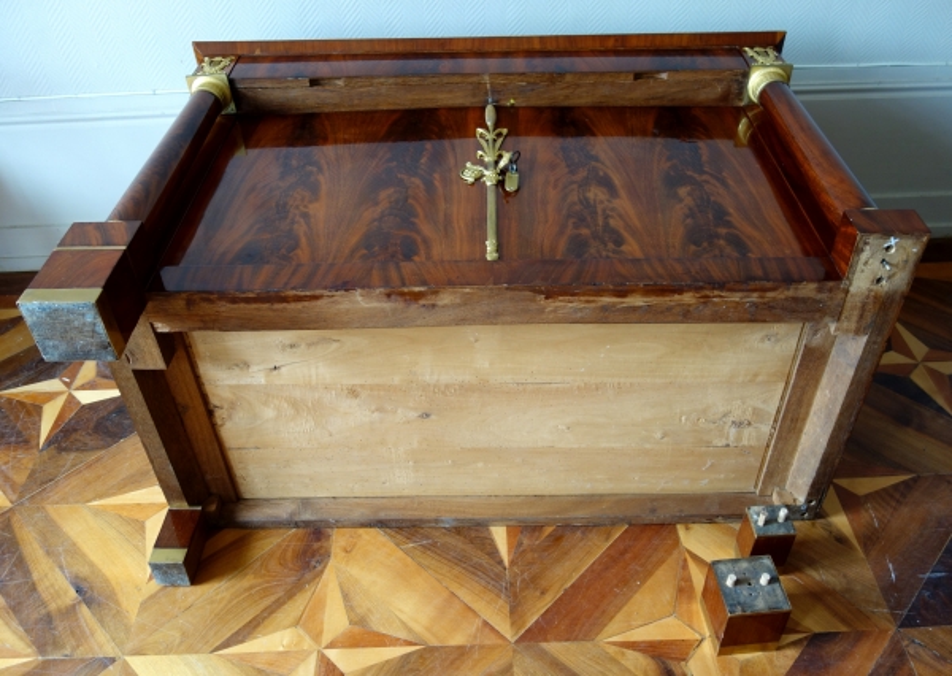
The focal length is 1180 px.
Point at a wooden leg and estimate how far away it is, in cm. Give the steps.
Position in the image: (183, 545)
Endpoints: (162, 584), (213, 497)
Size in pixels = √((213 − 162)² + (584 − 497)²) = 101 px
Real size ≈ 16.3 cm
Depth = focal length × real size / size in pixels = 1180 × 16.3 / 101 = 190.4 cm
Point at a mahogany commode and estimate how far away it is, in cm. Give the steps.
Position in the image: (451, 349)
Endpoints: (26, 305), (914, 267)
Size in pixels = √((914 − 26)² + (305 − 267)²) = 889 px
Real size ≈ 137.8 cm
Depth = focal length × real size / size in pixels = 1180 × 137.8 / 889 = 182.9 cm
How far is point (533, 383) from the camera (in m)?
1.830
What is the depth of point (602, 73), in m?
1.992
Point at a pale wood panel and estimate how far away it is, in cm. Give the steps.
Position in the image: (497, 410)
Endpoints: (216, 410), (778, 400)
Size in pixels = √((778 − 216)² + (410 − 400)²) = 562 px
Real size ≈ 88.4 cm
Depth = focal length × real size / size in pixels = 1180 × 88.4 / 562 = 185.6 cm
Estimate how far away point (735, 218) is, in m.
1.758
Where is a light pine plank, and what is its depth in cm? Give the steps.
Position in the image: (505, 353)
Endpoints: (195, 357), (795, 348)
Size in pixels = √((795 − 195)² + (357 − 348)²) = 600 px
Real size ≈ 91.1 cm
Depth = focal length × real size / size in pixels = 1180 × 91.1 / 600 = 179.2 cm
